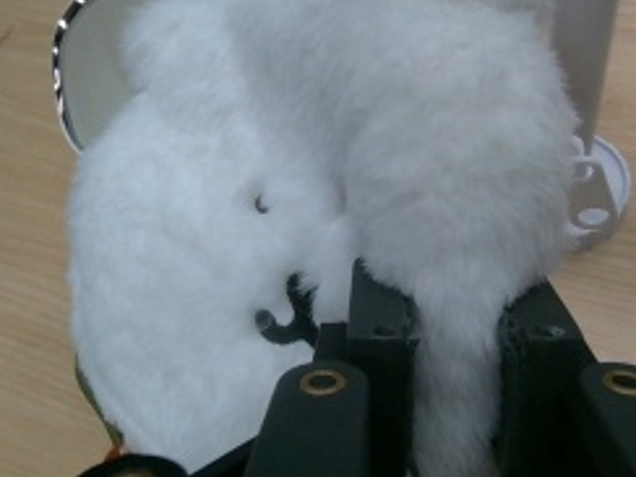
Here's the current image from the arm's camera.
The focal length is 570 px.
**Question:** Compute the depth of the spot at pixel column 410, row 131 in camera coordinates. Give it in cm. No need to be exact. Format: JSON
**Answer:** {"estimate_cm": 8}

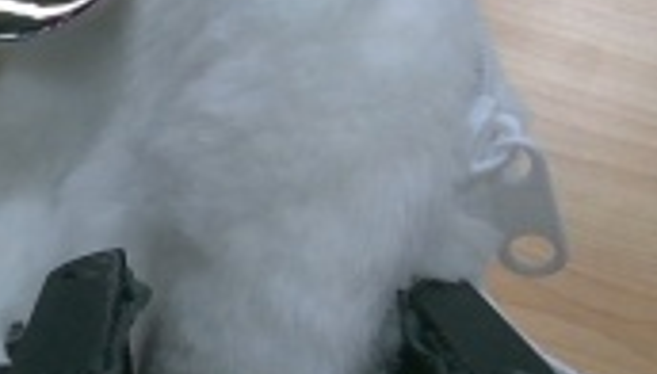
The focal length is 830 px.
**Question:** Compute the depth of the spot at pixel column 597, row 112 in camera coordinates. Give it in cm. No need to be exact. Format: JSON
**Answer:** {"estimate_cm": 30}

